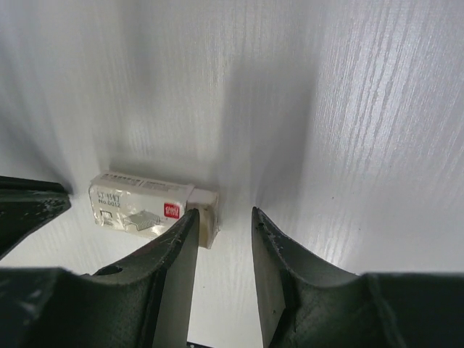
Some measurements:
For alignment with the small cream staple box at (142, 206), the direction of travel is left.
